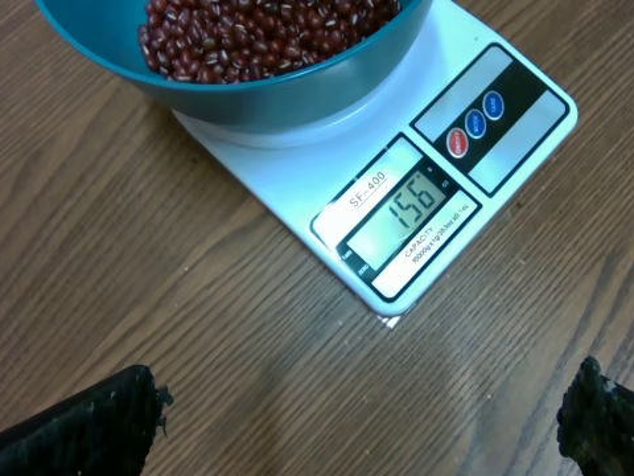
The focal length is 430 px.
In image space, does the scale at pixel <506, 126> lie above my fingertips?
yes
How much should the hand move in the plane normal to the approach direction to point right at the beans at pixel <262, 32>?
left by 4.9 centimetres; up by 7.1 centimetres
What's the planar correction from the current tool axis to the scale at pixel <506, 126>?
right by 7.2 centimetres; up by 2.7 centimetres
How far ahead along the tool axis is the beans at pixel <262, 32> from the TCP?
about 14.8 centimetres
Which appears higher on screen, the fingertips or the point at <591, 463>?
the fingertips
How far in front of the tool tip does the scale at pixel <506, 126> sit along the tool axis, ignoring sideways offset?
about 15.4 centimetres
